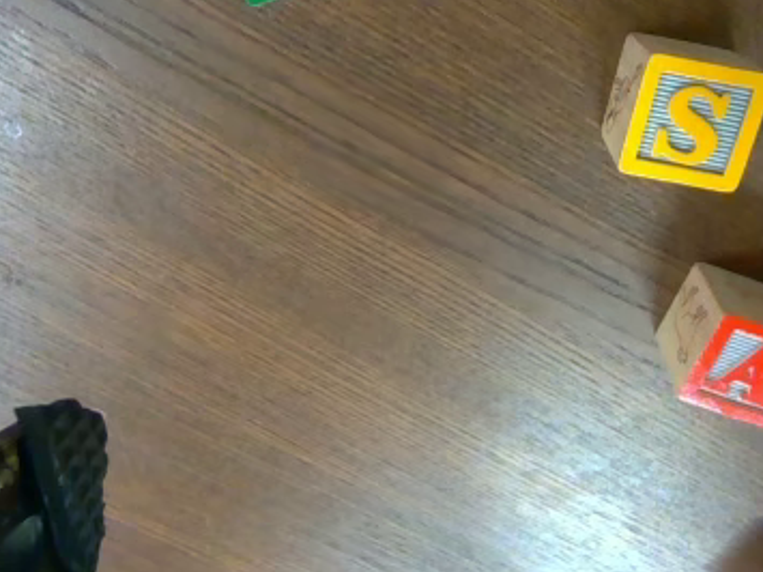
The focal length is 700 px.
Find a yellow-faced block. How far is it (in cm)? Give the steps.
Position in the image: (688, 97)
Endpoints: (610, 94), (755, 134)
Apparent size = sqrt((755 - 610)^2 + (134 - 94)^2) = 150 px
Actual size ≈ 3.7 cm
Depth = focal length * actual size / apparent size = 700 * 3.7 / 150 = 17.3 cm
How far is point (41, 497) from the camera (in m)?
0.077
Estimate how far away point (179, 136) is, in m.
0.209
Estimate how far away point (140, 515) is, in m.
0.269
